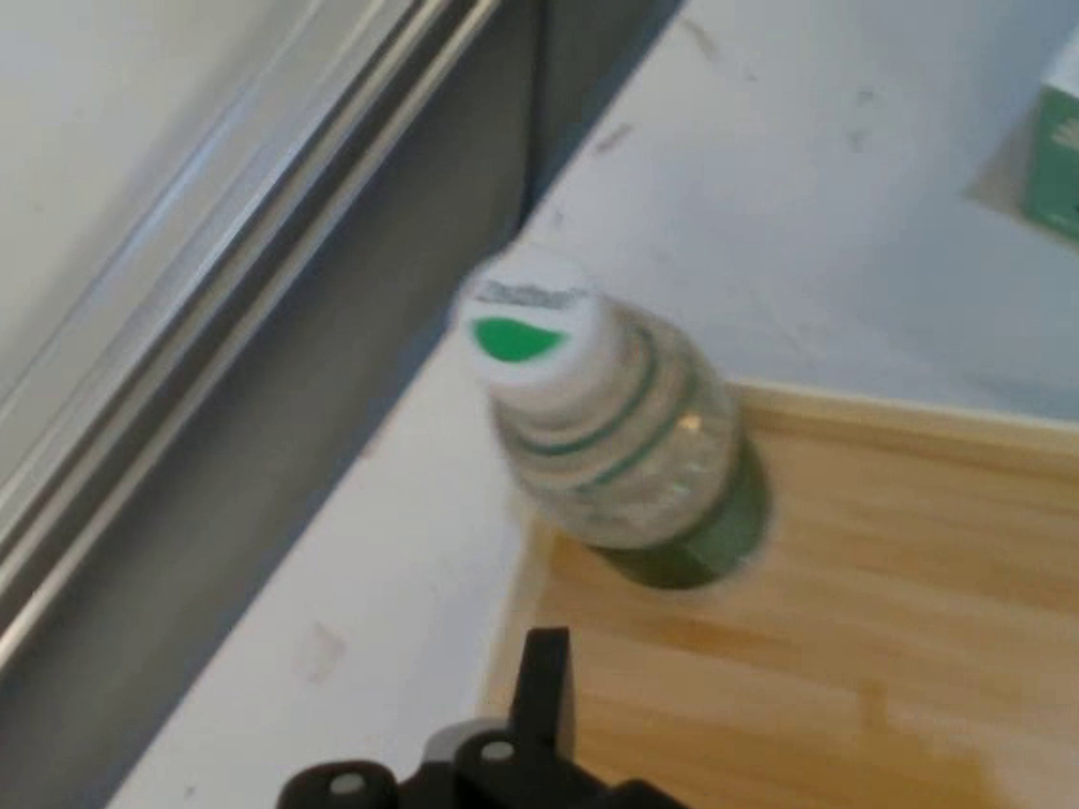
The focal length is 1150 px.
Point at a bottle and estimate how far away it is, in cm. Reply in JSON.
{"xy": [618, 425], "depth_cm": 26.0}
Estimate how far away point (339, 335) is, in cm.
73.3
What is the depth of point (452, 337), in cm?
47.1
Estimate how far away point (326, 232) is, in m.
0.59
